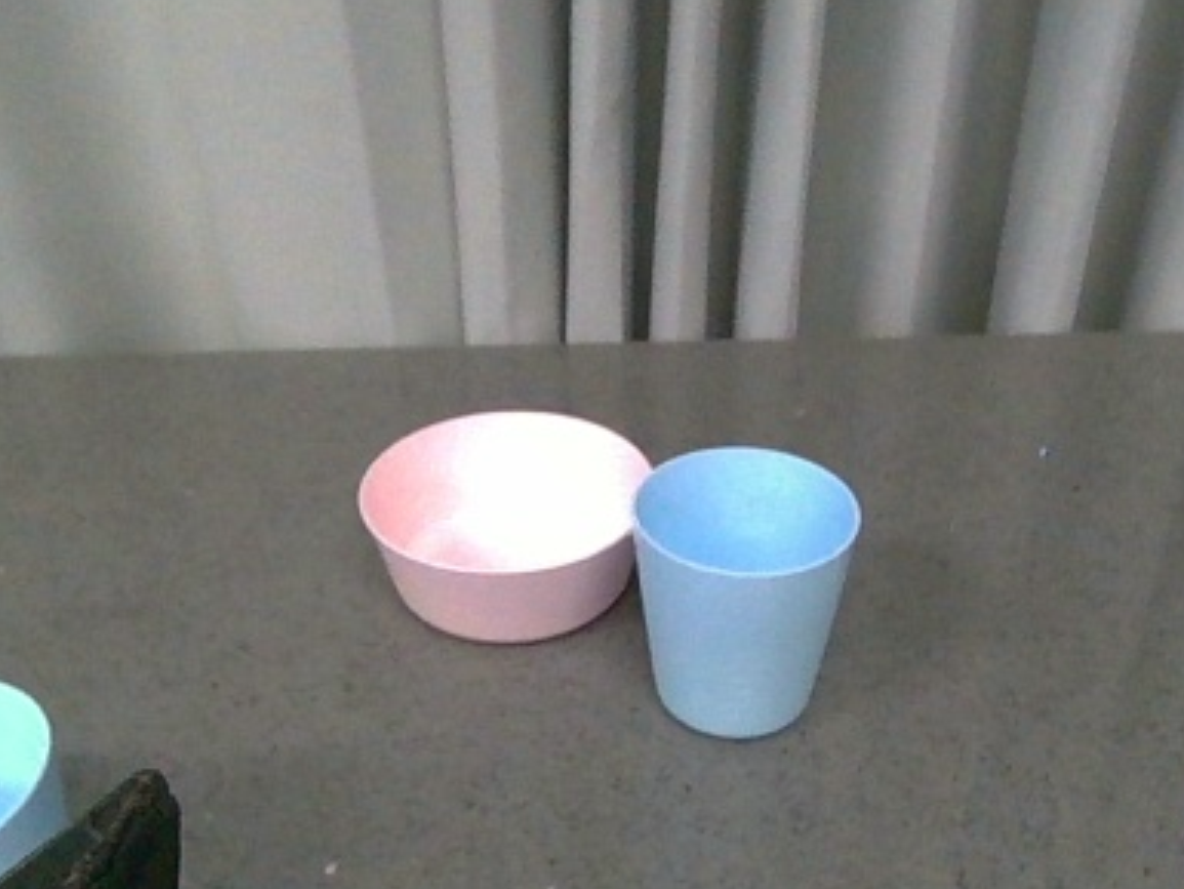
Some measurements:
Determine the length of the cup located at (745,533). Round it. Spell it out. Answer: Ten centimetres.
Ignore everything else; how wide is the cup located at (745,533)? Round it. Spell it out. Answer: Seven centimetres.
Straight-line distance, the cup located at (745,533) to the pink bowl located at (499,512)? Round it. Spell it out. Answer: Fourteen centimetres.
